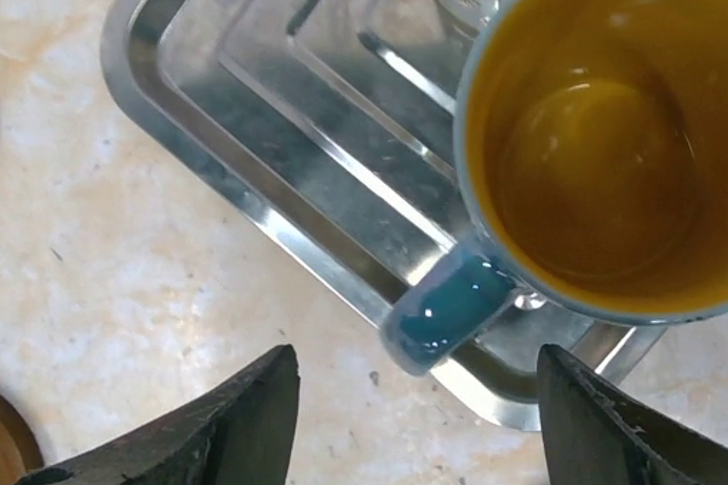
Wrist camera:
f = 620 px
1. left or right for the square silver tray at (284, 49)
left
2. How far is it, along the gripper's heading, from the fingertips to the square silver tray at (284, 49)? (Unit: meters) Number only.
0.158
